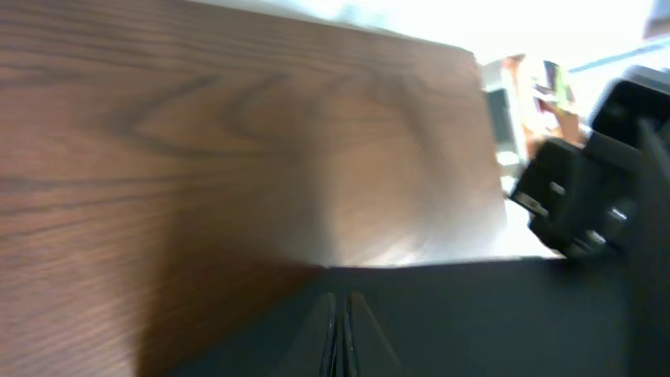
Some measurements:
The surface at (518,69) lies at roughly 121.2 cm from the camera.
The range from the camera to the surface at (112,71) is 24.5 cm.
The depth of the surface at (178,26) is 28.7 cm.
